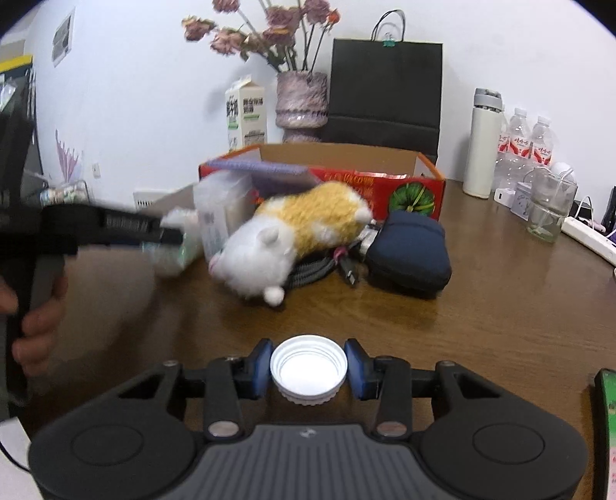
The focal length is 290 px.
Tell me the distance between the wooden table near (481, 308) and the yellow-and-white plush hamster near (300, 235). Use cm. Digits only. 17
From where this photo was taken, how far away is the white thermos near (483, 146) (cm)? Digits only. 45
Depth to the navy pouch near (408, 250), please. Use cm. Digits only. 22
